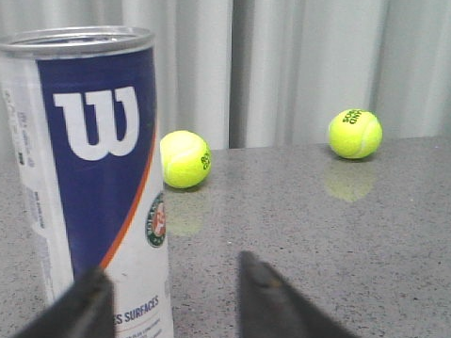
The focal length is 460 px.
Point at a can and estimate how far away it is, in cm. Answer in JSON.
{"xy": [80, 90], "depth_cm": 18.9}
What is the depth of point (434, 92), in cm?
69.7
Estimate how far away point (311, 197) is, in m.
0.527
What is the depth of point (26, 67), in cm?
18.5
